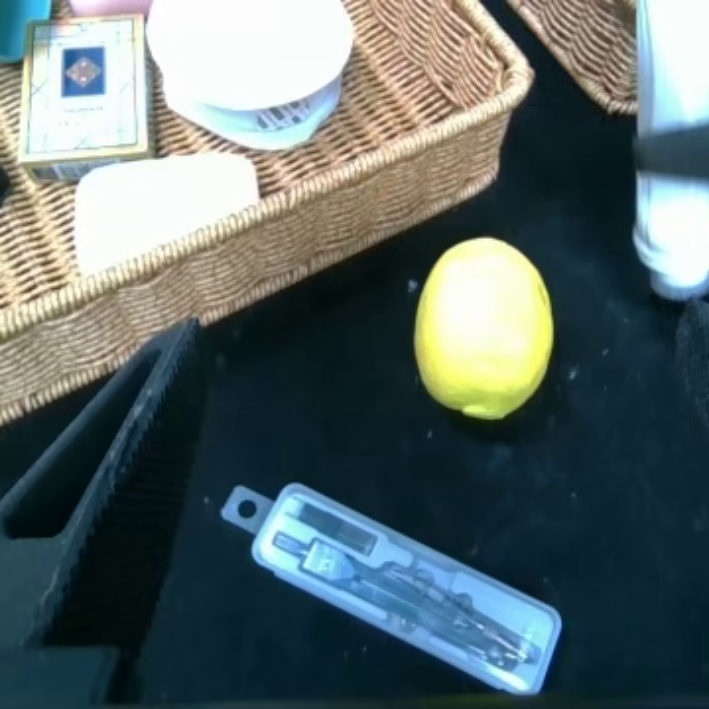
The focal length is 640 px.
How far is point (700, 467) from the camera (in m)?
0.297
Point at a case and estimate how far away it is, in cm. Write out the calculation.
Position in the image: (388, 587)
Edge pixels: (265, 520), (549, 660)
Span in the image = sqrt((549 - 265)^2 + (660 - 520)^2) = 317 px
Real span: about 12.6 cm
Depth = focal length * real span / span in the image = 640 * 12.6 / 317 = 25.4 cm
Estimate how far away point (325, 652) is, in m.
0.253
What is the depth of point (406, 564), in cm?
25.9
